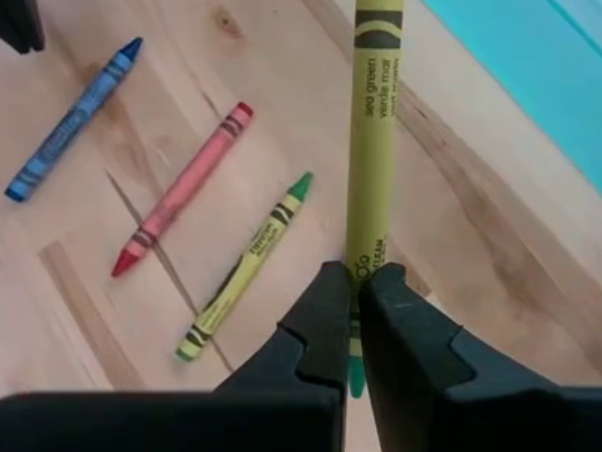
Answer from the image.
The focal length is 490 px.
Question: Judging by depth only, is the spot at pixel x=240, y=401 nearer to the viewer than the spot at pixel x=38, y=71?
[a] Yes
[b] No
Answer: [a] Yes

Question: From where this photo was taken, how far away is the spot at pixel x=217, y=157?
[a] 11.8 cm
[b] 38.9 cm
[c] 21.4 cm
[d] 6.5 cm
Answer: [c] 21.4 cm

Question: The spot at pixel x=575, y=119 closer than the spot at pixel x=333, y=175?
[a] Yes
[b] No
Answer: [a] Yes

